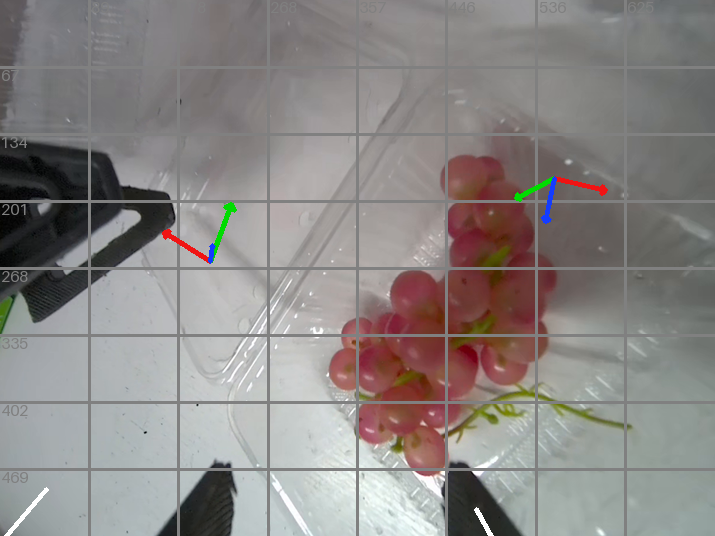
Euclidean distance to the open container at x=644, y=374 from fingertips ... 13.0 cm
